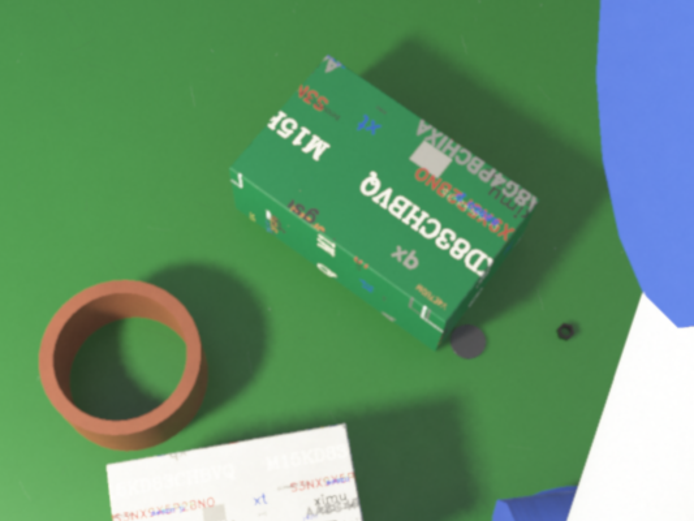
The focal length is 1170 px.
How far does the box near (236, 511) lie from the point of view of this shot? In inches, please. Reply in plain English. The box near (236, 511) sits 24.1 in from the camera.
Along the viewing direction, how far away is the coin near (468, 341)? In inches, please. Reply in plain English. The range from the camera to the coin near (468, 341) is 28.6 in.
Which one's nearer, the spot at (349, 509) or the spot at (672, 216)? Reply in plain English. In this photo, of the spot at (349, 509) and the spot at (672, 216), the one closer to the camera is the spot at (672, 216).
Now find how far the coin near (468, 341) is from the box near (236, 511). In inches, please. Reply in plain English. Between the box near (236, 511) and the coin near (468, 341), the distance is 7.6 in.
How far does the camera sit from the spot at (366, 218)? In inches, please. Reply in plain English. The spot at (366, 218) lies at roughly 27.0 in from the camera.
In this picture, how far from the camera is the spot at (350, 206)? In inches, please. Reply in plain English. Seen from the camera, the spot at (350, 206) lies at a depth of 27.1 in.
